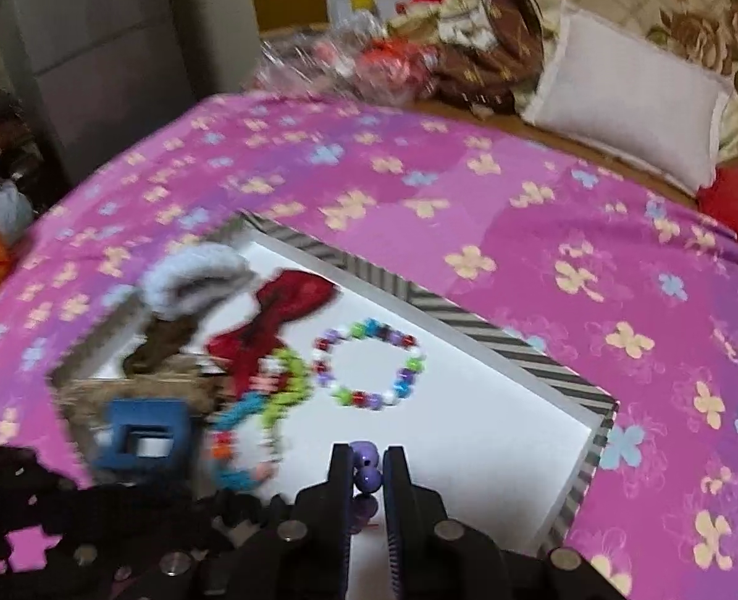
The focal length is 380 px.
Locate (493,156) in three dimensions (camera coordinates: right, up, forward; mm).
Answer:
(159, 191, 448)

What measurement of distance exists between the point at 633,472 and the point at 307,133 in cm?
59.2

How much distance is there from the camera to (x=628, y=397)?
21.0 cm

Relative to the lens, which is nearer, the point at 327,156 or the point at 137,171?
the point at 327,156

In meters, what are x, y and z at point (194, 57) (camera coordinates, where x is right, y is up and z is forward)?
(-0.770, 1.150, 1.337)

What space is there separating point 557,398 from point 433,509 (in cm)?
15.6

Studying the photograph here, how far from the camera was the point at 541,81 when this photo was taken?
25.14 inches

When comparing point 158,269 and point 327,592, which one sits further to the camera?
point 158,269

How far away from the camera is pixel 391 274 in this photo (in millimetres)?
248

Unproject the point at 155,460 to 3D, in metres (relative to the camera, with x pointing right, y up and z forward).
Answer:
(-0.122, -0.087, 0.176)

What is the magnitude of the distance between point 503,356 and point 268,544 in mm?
186

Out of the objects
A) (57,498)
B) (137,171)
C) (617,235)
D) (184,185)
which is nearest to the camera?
(57,498)

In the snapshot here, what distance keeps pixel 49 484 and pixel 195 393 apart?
0.12 metres

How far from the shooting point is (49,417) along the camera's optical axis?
0.745ft

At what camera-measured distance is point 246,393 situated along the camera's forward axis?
218 mm

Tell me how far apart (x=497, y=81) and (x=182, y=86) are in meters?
1.14

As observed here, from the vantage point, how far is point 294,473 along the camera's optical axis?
193 millimetres

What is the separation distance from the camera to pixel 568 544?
151 mm

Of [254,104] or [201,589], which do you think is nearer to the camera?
[201,589]

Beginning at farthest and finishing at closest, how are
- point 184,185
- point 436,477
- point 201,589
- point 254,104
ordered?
1. point 254,104
2. point 184,185
3. point 436,477
4. point 201,589

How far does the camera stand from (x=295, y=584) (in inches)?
2.31

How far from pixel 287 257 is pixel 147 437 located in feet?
0.61

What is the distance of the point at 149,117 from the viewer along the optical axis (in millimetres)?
1100
